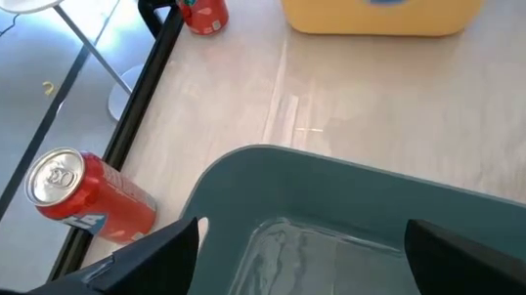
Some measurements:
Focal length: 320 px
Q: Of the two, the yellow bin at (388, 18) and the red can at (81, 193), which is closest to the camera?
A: The red can.
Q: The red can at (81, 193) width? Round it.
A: 6 cm.
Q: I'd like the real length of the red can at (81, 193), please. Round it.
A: 13 cm.
